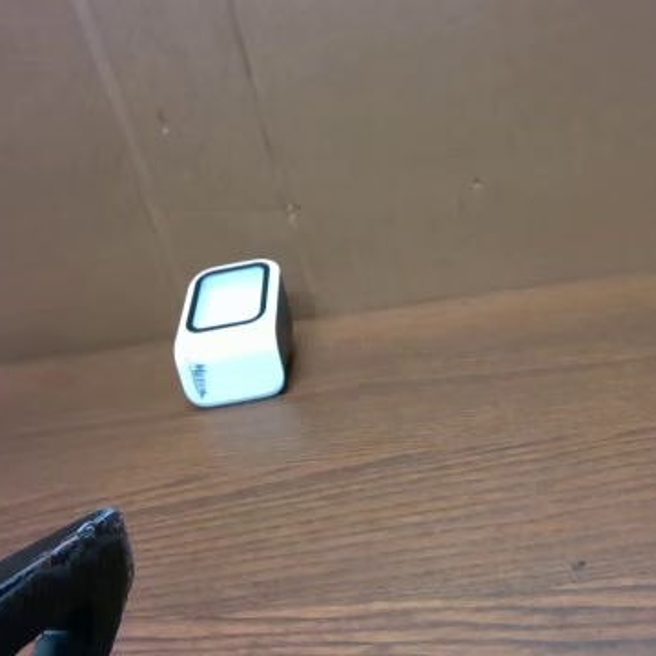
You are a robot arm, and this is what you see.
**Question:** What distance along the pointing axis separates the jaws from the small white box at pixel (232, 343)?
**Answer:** 36.8cm

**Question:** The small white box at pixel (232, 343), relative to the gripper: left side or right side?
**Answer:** Left

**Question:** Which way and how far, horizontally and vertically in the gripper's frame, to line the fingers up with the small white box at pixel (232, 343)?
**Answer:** 15.2cm to the left and 14.7cm down

